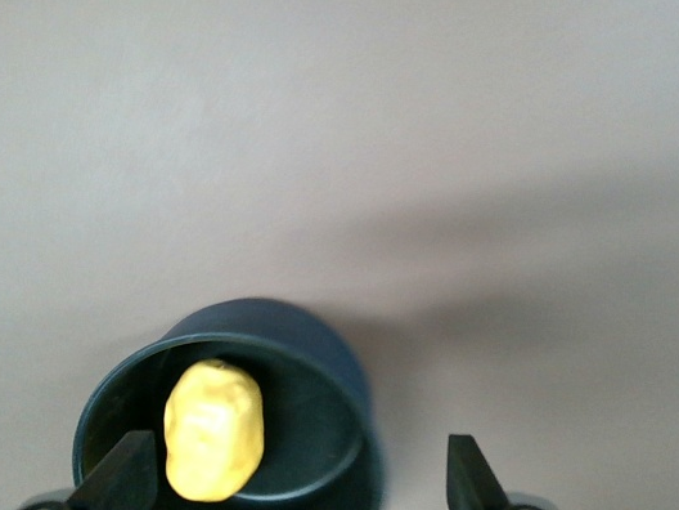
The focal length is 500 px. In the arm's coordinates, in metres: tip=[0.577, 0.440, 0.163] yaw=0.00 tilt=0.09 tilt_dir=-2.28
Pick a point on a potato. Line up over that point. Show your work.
Potato: at (215, 430)
Going straight down, the gripper lands at: (334, 307)
Offset right in the picture ≈ -0.066 m
Offset up in the picture ≈ -0.057 m
Picture right, in the arm's axes = (cos(yaw), sin(yaw)) = (cos(0.00), sin(0.00)) = (1.000, 0.000)
Picture up, in the arm's axes = (-sin(yaw), cos(yaw)) = (0.000, 1.000)
Move = offset right · picture right + offset up · picture up = -0.066 · (1.000, 0.000) + (-0.057) · (0.000, 1.000) = (-0.066, -0.057) m
Goal = tip + move = (0.577, 0.440) + (-0.066, -0.057) = (0.511, 0.383) m
Distance to move = √((-0.066)² + (-0.057)²) = 0.087 m
Lined up already (within 0.02 m)? 0.087 ≥ 0.02, so no
